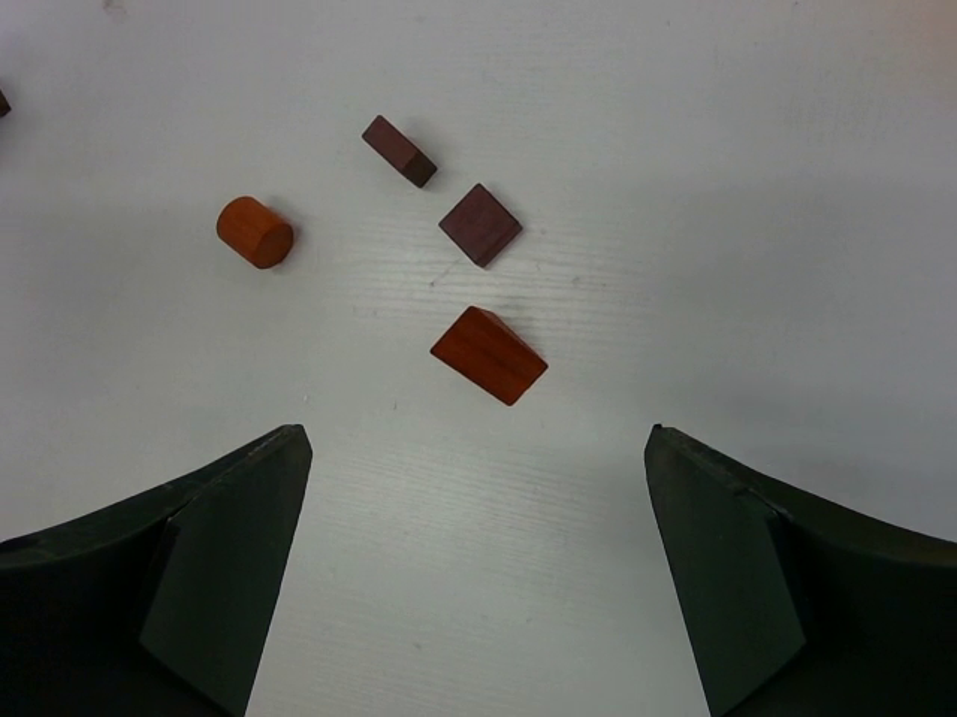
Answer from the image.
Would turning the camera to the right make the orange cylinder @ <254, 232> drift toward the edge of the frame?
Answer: Yes
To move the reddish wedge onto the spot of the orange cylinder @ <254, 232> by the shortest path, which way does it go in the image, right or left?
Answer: Left
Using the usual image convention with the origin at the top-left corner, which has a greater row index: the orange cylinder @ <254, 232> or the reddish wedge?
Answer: The reddish wedge
